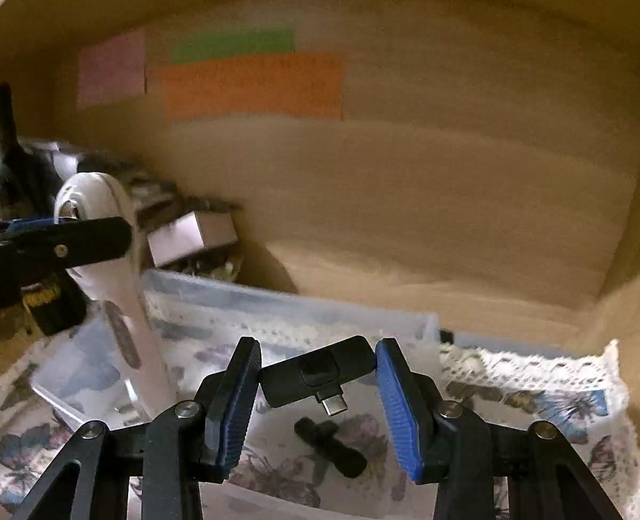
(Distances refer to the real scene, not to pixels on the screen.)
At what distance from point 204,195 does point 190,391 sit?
22.2 cm

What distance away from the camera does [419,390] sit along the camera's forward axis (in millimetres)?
83

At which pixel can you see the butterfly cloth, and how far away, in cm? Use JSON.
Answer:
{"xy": [537, 410], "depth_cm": 22.7}

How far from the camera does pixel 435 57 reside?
23.3cm

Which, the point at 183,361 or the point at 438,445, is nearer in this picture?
the point at 438,445

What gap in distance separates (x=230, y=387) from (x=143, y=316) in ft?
0.30

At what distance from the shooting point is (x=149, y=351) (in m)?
0.15

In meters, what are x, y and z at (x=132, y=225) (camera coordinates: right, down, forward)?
(-0.087, -0.016, 0.134)

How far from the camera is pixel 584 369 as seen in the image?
0.770 ft

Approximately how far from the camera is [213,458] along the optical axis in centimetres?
6.0

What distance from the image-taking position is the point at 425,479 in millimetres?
60

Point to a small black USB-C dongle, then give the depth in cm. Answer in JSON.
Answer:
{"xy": [317, 375], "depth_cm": 11.2}

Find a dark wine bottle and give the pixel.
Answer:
(14, 165)

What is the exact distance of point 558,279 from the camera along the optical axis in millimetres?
289

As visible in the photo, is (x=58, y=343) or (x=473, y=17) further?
(x=58, y=343)

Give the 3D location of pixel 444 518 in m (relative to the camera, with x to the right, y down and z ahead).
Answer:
(0.023, 0.046, 0.042)

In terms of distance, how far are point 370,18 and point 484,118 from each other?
5.31 inches

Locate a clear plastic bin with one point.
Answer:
[303,303]

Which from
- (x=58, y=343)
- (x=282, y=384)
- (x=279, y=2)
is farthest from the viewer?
(x=58, y=343)

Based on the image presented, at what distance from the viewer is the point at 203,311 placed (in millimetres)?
307

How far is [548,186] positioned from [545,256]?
75 millimetres
